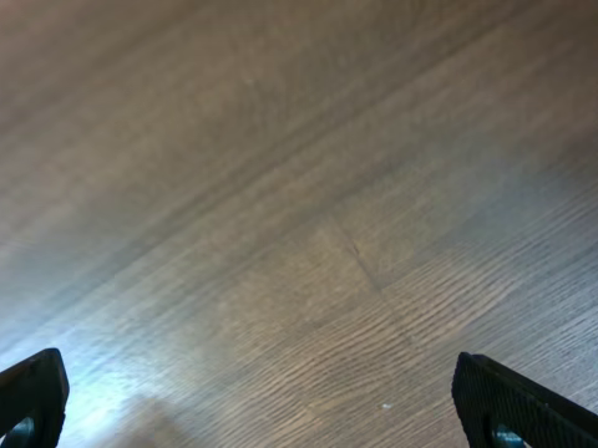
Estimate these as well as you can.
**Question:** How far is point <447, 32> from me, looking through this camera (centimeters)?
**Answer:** 27 cm.

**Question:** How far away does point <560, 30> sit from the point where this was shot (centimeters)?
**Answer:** 27 cm.

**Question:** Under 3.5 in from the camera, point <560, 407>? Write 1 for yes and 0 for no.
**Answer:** 1

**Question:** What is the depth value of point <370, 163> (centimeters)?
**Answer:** 27 cm.

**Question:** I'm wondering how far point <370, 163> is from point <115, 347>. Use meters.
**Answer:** 0.21 m.

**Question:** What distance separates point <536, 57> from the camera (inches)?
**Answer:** 11 in.

